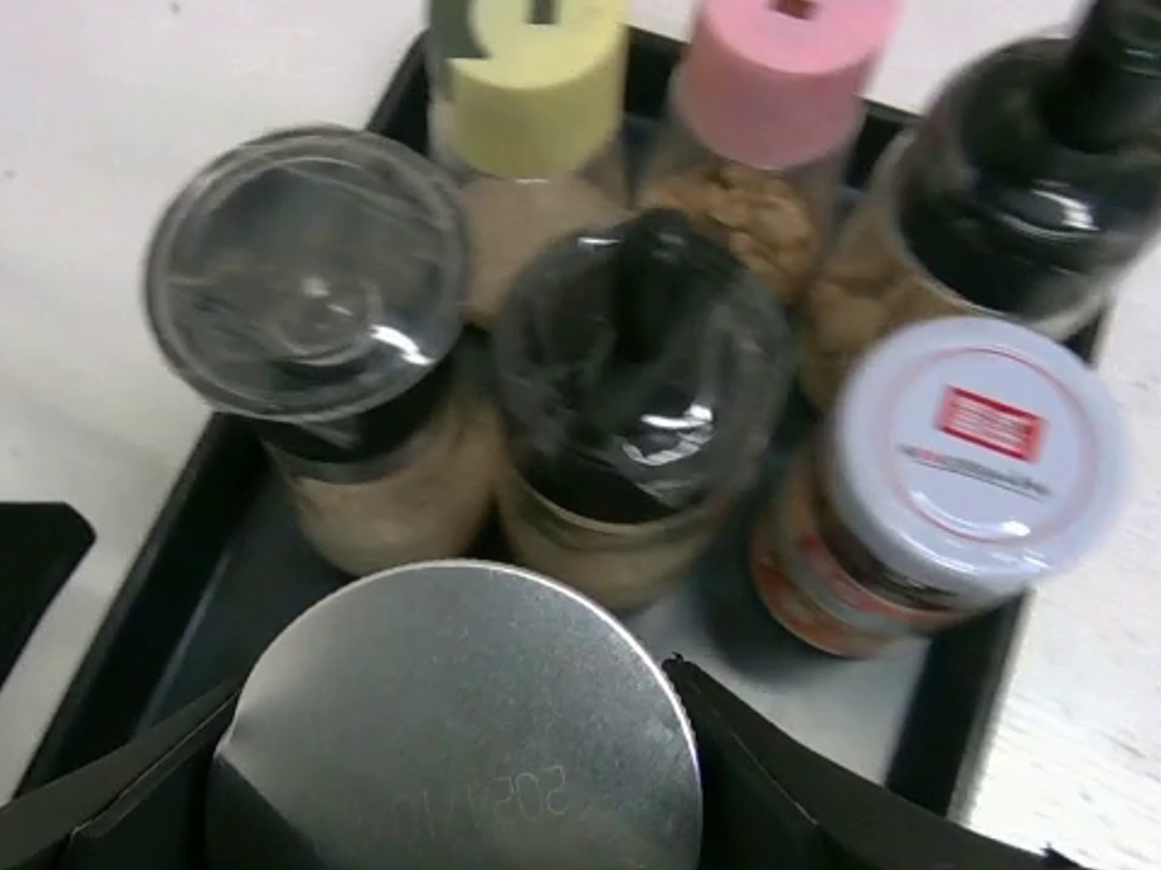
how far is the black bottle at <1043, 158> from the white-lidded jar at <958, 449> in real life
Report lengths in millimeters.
62 mm.

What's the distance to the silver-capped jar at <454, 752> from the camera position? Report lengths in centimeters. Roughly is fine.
11 cm.

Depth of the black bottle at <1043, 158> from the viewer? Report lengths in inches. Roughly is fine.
8 in.

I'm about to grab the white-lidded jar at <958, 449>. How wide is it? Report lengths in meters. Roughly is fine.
0.06 m.

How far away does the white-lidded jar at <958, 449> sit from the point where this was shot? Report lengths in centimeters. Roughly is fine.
20 cm.

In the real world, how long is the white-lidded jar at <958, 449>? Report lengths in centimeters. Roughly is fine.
10 cm.

